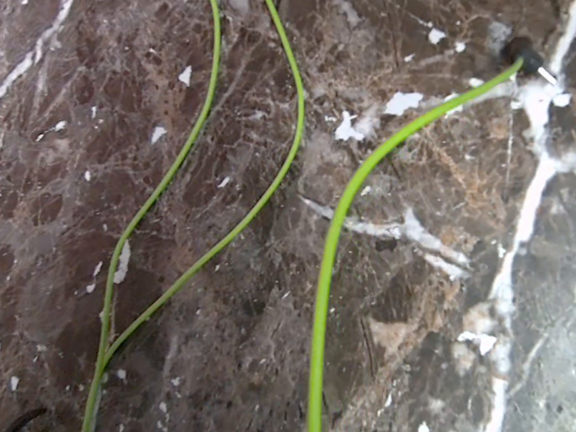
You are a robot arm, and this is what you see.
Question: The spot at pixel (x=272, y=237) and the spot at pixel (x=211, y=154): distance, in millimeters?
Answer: 46 millimeters.

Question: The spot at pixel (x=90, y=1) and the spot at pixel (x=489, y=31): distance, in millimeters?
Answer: 188 millimeters.

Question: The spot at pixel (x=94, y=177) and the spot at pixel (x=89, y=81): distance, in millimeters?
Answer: 44 millimeters.

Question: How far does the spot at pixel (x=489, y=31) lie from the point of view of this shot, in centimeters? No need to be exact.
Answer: 19 centimeters.

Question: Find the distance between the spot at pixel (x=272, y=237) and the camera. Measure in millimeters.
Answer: 206 millimeters.

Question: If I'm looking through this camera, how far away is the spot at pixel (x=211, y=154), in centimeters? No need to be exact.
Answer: 22 centimeters.

